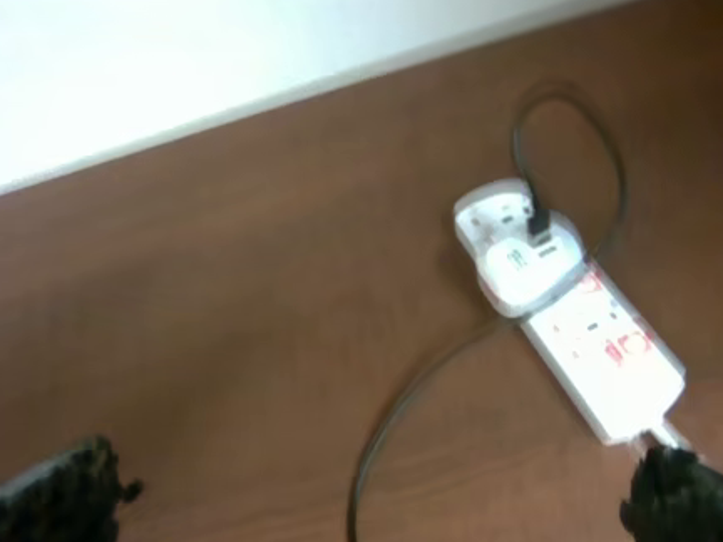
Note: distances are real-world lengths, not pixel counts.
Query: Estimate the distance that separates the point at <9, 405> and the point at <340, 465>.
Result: Roughly 29.3 centimetres.
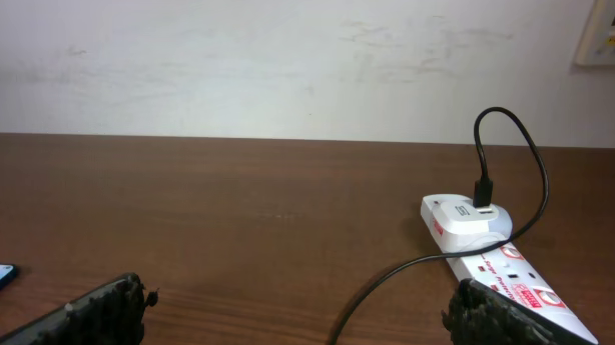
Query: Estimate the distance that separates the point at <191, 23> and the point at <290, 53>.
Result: Roughly 18.3 centimetres.
